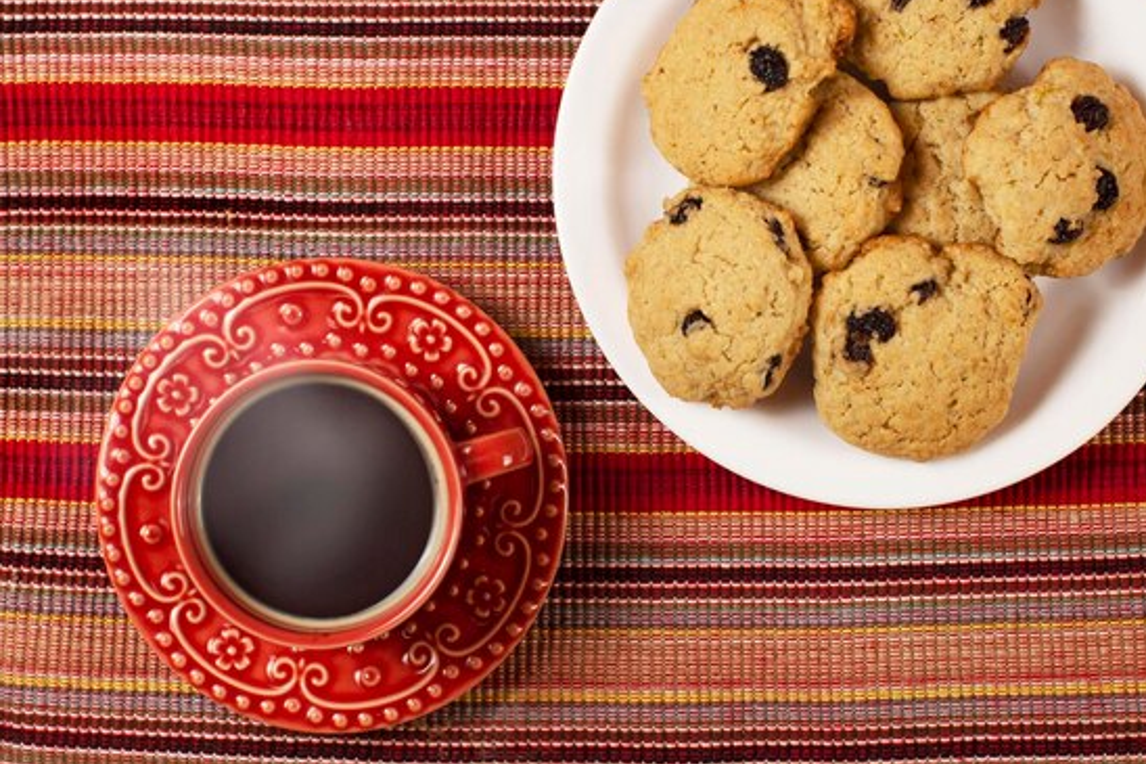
the red cup at [436, 465] grip opening: 3.3 inches
the white plate at [1075, 315] → the red ceramic cup at [335, 511] length: 9.6 inches
true width of the red saucer: 5.9 inches
est. distance the red saucer at [452, 392] to the red cup at [436, 465]: 1.5 inches
the red ceramic cup at [335, 511] width across: 3.4 inches
